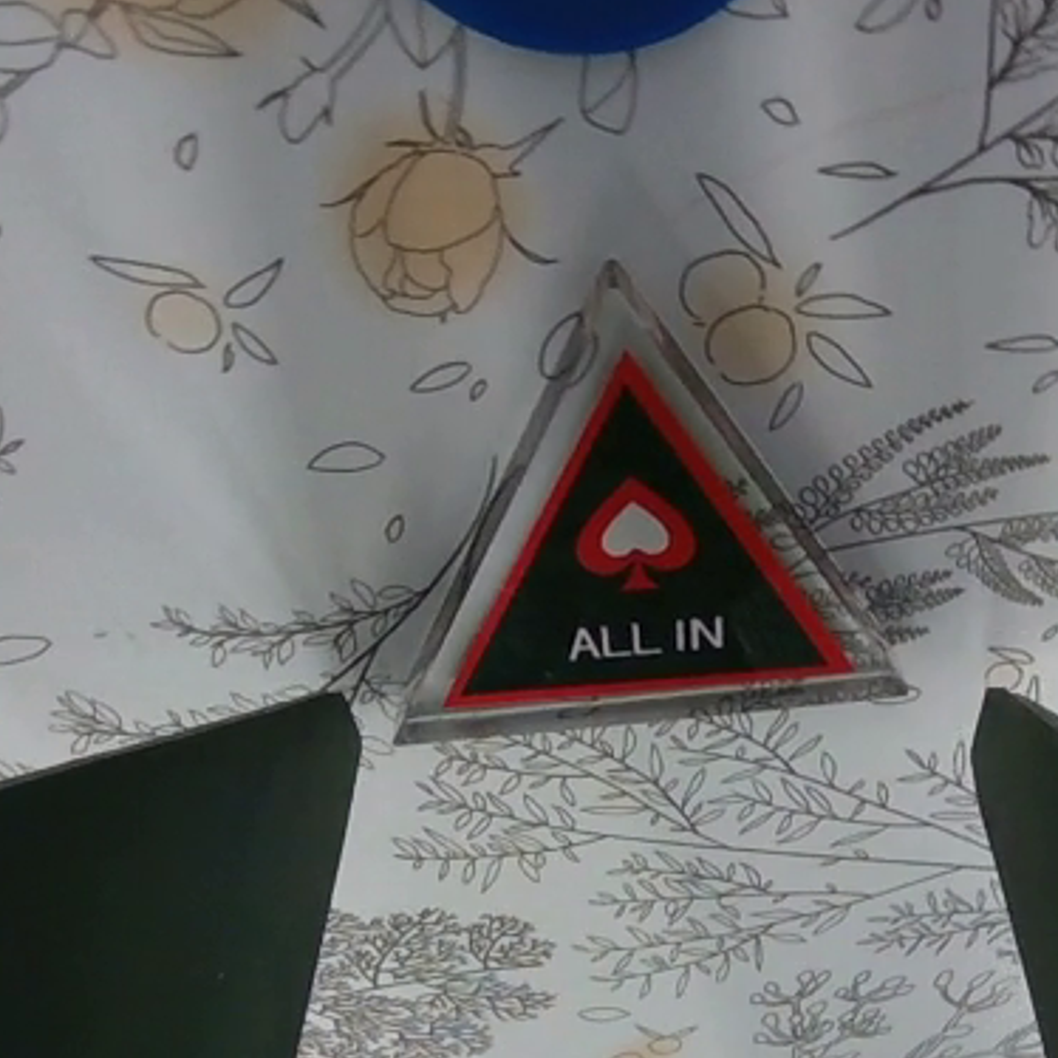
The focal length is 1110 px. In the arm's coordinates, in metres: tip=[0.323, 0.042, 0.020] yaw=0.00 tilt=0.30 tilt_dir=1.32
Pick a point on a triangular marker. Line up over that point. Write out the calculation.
Triangular marker: at (640, 581)
Where the gripper would land: (659, 706)
Gap right in the picture ≈ -0.002 m
Gap up in the picture ≈ 0.021 m
Picture right, in the arm's axes = (cos(yaw), sin(yaw)) = (cos(0.00), sin(0.00)) = (1.000, 0.000)
Picture up, in the arm's axes = (-sin(yaw), cos(yaw)) = (0.000, 1.000)
Move = gap right × picture right + gap up × picture up = -0.002 × (1.000, 0.000) + 0.021 × (0.000, 1.000) = (-0.002, 0.021) m
New position = tip + move = (0.323, 0.042) + (-0.002, 0.021) = (0.321, 0.063) m
Length of the move = √((-0.002)² + 0.021²) = 0.021 m
Lined up to begin with (within 0.02 m)? 0.021 ≥ 0.02, so no
